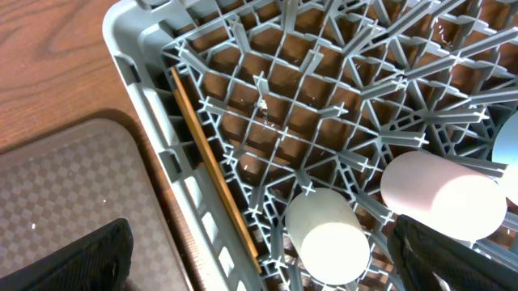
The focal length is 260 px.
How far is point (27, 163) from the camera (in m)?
0.35
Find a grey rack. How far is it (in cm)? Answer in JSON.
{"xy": [445, 122], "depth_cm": 27.0}
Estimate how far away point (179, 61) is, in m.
0.32
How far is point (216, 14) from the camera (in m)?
0.31
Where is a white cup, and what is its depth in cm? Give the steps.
Location: (329, 242)
Edges: (297, 252), (358, 221)
Apparent span = sqrt((358 - 297)**2 + (252 - 221)**2) = 68 px
True span ~ 6.0 cm
Distance = focal length * true span / apparent span = 260 * 6.0 / 68 = 22.9 cm
